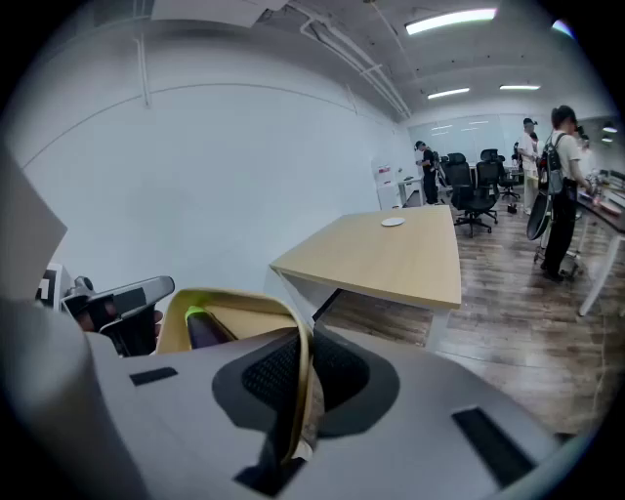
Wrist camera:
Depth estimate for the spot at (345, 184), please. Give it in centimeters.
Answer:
About 154.6 cm
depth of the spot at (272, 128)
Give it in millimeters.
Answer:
About 910 mm
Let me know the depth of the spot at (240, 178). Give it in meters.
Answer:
About 0.813 m
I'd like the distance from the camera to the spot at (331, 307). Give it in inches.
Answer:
About 57.8 in
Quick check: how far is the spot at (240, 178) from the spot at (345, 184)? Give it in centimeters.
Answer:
About 113.0 cm
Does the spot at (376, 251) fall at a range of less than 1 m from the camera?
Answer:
Yes
